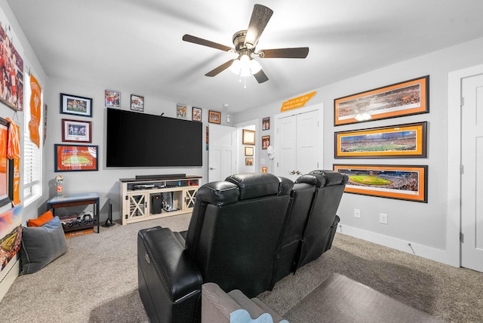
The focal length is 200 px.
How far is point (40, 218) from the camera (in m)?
2.402
